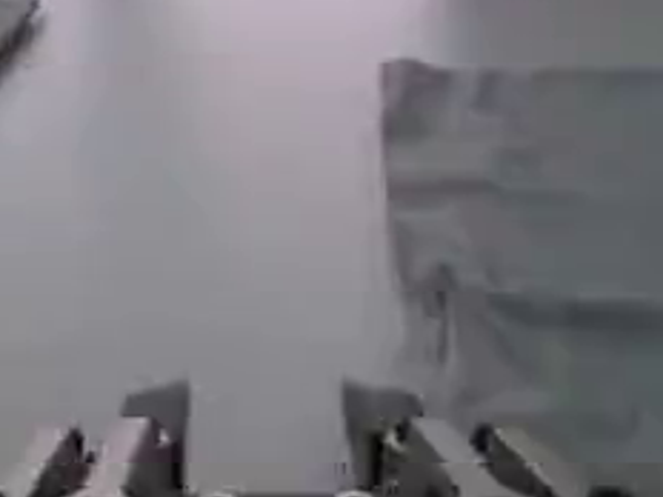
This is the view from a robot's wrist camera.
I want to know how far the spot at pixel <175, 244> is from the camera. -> 37.7 centimetres
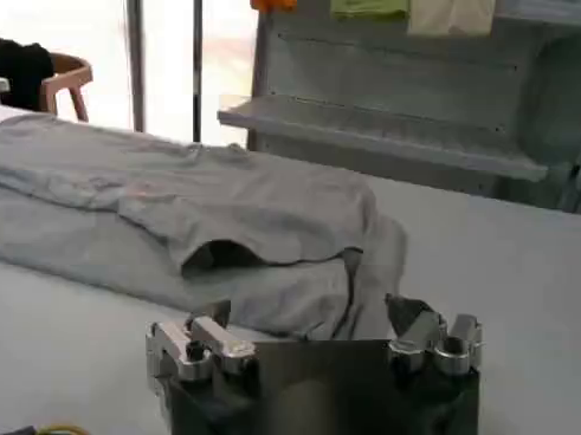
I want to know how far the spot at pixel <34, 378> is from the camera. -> 19.6 centimetres
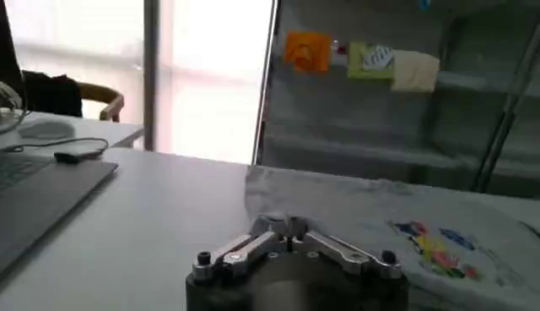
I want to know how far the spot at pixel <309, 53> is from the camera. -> 107.5 centimetres
